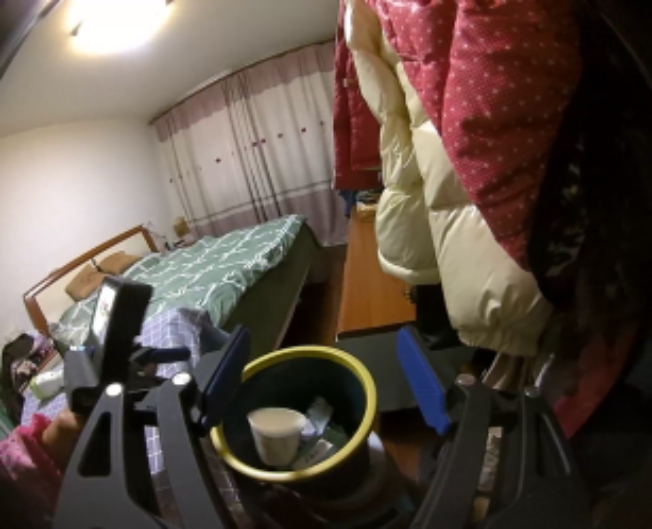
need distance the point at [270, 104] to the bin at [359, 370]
Measured in 3D, the distance from the point at [270, 104] to the bin at [359, 370] is 308.2 centimetres.
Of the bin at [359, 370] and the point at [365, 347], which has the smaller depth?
For the bin at [359, 370] versus the point at [365, 347], closer to the camera is the bin at [359, 370].
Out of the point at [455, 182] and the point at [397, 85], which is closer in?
Between the point at [397, 85] and the point at [455, 182], the nearer to the camera turns out to be the point at [455, 182].
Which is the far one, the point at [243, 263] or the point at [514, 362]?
Seen from the camera, of the point at [243, 263] and the point at [514, 362] the further one is the point at [243, 263].
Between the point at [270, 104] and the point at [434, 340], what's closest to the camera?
Of the two, the point at [270, 104] and the point at [434, 340], the one nearest the camera is the point at [434, 340].
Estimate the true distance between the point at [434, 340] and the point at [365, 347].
The Euclidean distance from the point at [434, 340] to the point at [365, 347] measures 26.8 centimetres.
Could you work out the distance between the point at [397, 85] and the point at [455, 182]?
Straight-line distance, the point at [397, 85] to the point at [455, 182]: 14.6 centimetres.
